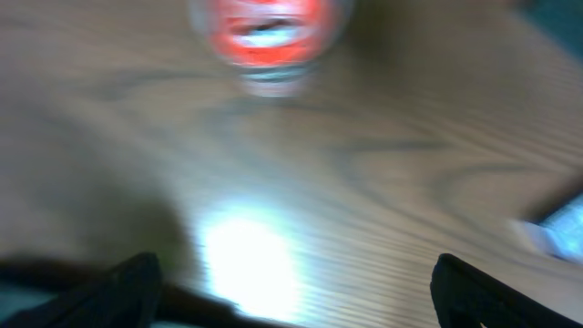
Q: Could you estimate how far the surface at (56,287) is from the camera? Report lengths in inches.
A: 10.1 in
Q: From where the camera sits, does the surface at (27,123) lie nearer than the surface at (442,284)? (yes/no)
A: no
Q: Give me the depth of the surface at (388,83). Report lengths in inches.
A: 10.1 in
Q: Roughly how far is the surface at (298,78) from the surface at (213,144) in the actual scene? Report lengths in inches.
A: 3.6 in
Q: Distance of the surface at (207,78) from the lens? Report lengths in inches.
A: 9.8 in
Q: What distance is the surface at (298,78) from the camera at? Report lengths in inches.
A: 10.0 in
